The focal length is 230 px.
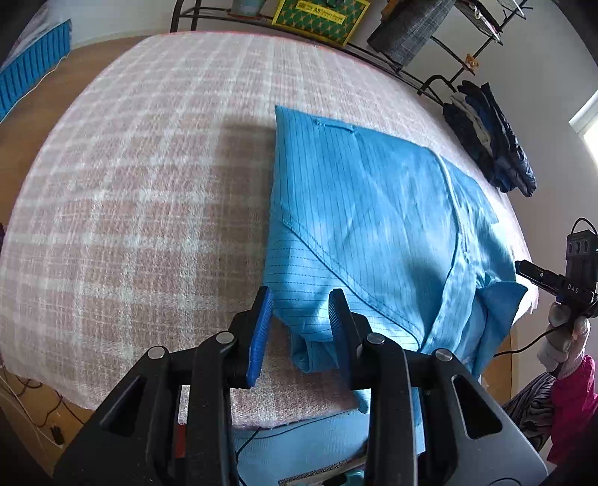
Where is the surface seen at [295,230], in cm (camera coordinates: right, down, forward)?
(-0.3, -0.5, 14.2)

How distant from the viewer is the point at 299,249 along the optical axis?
0.14 metres

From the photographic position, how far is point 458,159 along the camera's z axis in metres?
0.39

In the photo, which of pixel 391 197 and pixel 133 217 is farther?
pixel 391 197

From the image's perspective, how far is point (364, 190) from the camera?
0.17 m

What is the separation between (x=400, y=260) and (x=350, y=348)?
0.10 meters

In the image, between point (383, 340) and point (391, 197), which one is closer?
point (383, 340)

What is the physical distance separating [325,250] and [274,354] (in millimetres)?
75

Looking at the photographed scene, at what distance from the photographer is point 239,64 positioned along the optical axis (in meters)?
0.27

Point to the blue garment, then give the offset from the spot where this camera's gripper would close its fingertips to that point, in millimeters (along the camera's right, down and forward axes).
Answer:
(373, 209), offset (55, -56, 35)

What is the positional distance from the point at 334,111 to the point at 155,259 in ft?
0.88

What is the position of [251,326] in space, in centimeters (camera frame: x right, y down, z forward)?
(-1.8, 3.3, 8.0)

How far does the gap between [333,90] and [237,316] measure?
0.35 meters

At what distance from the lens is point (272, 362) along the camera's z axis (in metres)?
0.13

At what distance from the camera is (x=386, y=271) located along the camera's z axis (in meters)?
0.15

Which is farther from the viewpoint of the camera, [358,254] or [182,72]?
[182,72]

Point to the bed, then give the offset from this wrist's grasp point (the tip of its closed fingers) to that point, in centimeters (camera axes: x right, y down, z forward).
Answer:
(130, 168), offset (-14.7, -9.5, 2.4)

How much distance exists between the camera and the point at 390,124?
31.6 cm

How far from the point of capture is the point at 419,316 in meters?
0.14
